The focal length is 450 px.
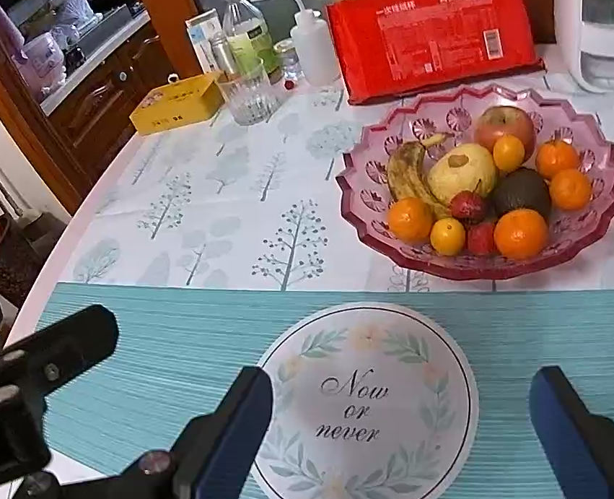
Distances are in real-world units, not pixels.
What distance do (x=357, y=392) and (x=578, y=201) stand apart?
0.839 feet

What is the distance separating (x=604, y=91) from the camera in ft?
1.588

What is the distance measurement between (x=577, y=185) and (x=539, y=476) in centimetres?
24.9

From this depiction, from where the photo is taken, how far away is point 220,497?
8.5 cm

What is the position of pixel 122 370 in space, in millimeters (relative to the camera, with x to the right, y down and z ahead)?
(-215, 133, 458)

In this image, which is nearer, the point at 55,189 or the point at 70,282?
the point at 70,282

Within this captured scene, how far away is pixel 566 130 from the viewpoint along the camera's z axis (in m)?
0.396

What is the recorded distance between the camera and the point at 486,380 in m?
0.320

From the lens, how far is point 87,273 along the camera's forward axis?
0.596 meters

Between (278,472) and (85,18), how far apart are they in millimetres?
1883

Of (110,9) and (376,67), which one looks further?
(110,9)

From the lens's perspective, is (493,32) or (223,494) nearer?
(223,494)

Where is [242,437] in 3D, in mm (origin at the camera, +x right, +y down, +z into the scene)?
(-18, 46, 101)

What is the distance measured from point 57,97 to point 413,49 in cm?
134.5

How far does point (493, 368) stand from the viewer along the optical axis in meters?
0.324

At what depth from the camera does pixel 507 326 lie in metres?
0.342

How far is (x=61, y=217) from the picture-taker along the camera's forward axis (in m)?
1.502
